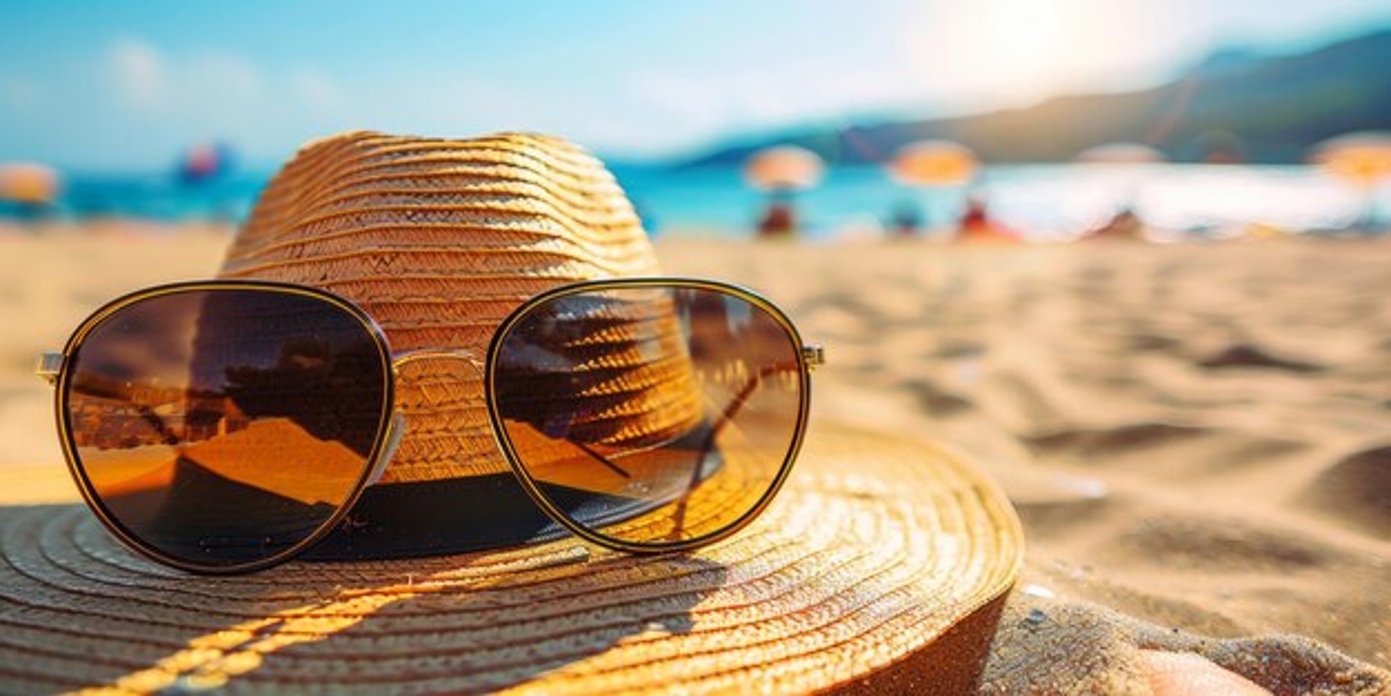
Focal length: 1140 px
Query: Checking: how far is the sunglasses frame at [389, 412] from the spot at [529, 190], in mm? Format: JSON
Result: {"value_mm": 60}
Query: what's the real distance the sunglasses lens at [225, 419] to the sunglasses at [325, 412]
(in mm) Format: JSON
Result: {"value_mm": 24}
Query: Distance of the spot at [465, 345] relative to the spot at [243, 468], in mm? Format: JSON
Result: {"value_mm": 51}
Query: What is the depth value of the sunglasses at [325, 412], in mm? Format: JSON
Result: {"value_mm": 230}
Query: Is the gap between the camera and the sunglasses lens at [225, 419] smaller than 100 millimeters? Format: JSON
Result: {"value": false}
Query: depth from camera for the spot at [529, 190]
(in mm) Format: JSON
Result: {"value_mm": 253}
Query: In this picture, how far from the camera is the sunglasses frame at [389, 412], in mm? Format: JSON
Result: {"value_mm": 224}
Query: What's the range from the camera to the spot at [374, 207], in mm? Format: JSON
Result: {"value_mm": 242}
